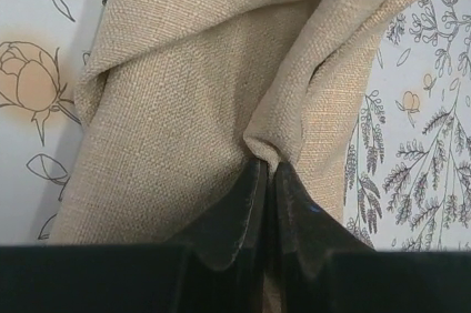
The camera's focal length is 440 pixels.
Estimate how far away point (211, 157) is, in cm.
13.4
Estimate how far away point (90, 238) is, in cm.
11.5
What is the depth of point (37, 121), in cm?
11.5
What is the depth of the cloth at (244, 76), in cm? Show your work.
Physical span: about 8.9 cm
Opposite edges: (98, 32), (356, 111)
Span in pixels = sqrt((356 - 98)^2 + (111 - 32)^2) = 270 px
Depth = focal length * physical span / span in pixels = 440 * 8.9 / 270 = 14.5 cm
